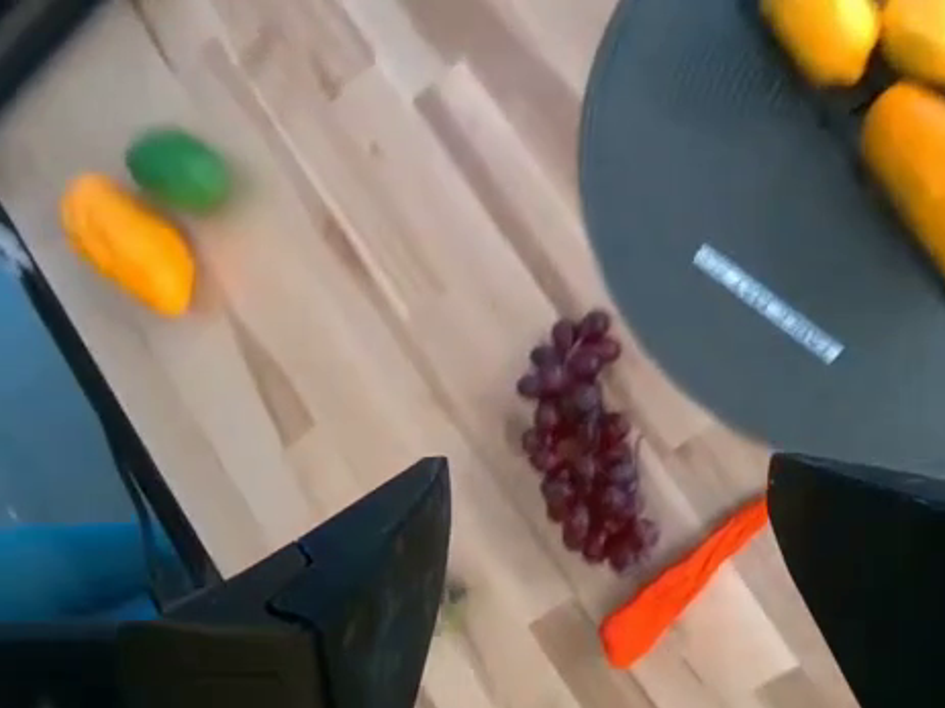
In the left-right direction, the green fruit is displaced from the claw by 0.256 m to the left.
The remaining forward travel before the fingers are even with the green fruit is 0.350 m.
